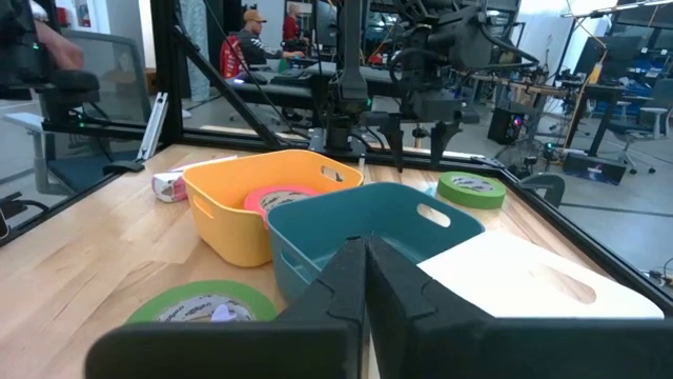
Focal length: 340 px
The camera sees the teal bin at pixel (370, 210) at a depth of forty-three centimetres.
To line the gripper up with the teal bin, it needs to move four centimetres right.
